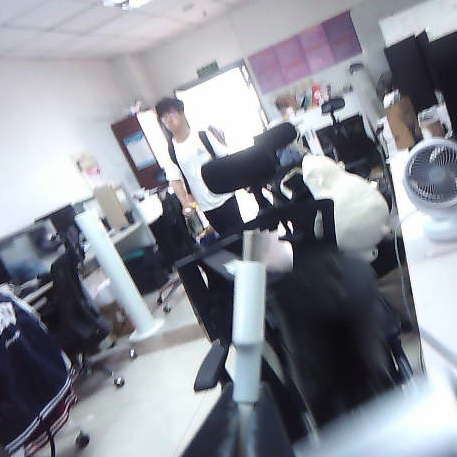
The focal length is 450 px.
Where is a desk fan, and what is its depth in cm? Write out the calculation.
Location: (441, 171)
Opposite edges: (431, 139), (456, 239)
Size in the image = √((456 − 431)² + (239 − 139)²) = 103 px
Physical size ≈ 31.5 cm
Distance = focal length × physical size ÷ size in the image = 450 × 31.5 ÷ 103 = 137.6 cm
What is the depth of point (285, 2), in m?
6.432
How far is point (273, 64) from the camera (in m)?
6.609
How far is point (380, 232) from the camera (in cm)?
235.4
